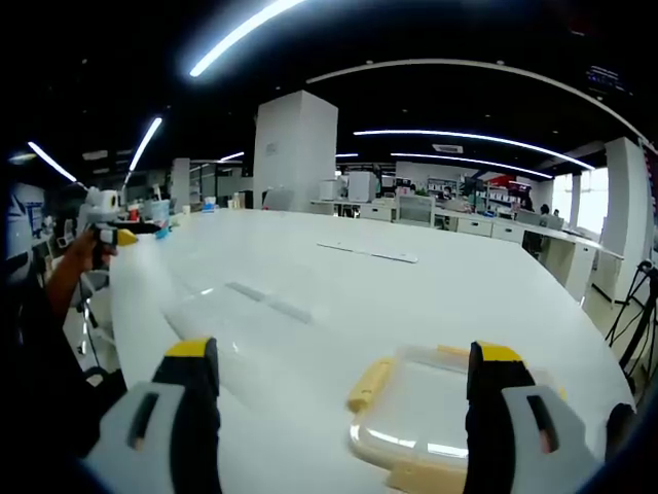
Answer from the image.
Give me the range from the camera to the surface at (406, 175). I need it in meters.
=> Approx. 5.902 meters.
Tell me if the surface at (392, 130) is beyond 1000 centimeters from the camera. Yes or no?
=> No.
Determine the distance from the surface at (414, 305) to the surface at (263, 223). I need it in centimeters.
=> Approx. 88.0 centimeters.
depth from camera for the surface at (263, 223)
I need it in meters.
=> Approx. 1.018 meters.
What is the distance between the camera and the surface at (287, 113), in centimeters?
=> Approx. 297.1 centimeters.
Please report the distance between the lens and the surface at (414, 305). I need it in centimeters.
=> Approx. 32.5 centimeters.
